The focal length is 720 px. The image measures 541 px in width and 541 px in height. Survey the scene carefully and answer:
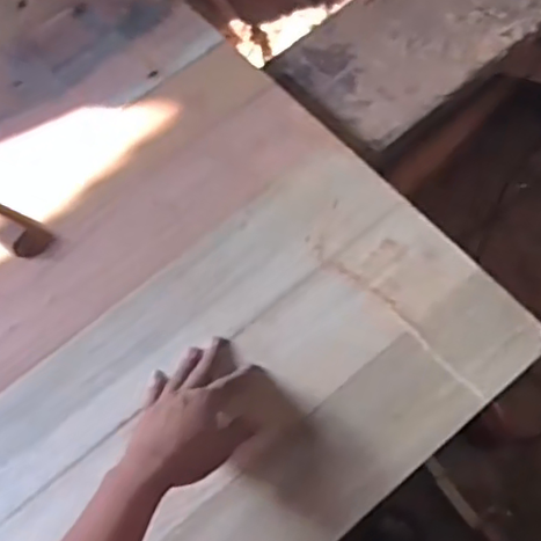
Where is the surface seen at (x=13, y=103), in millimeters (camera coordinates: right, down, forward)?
(-315, -204, 859)

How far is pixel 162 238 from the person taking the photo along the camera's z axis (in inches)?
31.22

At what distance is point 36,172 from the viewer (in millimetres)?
815

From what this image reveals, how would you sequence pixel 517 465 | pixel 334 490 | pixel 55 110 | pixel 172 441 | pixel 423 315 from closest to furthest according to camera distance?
1. pixel 172 441
2. pixel 334 490
3. pixel 423 315
4. pixel 55 110
5. pixel 517 465

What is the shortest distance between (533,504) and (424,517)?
0.848 feet

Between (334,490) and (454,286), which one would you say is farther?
(454,286)

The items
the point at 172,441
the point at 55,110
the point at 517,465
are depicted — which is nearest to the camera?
the point at 172,441

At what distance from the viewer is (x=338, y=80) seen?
0.946 meters

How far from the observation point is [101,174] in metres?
0.821

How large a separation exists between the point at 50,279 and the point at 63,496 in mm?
232

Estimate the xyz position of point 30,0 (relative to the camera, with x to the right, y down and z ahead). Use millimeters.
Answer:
(-315, -355, 926)

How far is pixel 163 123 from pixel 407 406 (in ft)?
1.398

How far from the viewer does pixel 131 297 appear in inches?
30.34

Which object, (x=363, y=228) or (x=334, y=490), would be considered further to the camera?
(x=363, y=228)

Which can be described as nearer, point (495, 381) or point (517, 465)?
point (495, 381)

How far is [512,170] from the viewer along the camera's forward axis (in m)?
1.574

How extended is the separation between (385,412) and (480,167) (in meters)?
1.003

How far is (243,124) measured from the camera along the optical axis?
851 mm

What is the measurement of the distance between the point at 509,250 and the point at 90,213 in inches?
44.16

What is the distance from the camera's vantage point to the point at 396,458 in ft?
2.337

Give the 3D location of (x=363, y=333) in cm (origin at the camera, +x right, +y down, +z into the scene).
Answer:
(9.6, 6.6, 76.0)

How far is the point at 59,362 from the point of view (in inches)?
29.30

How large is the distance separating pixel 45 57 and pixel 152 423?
51.6cm
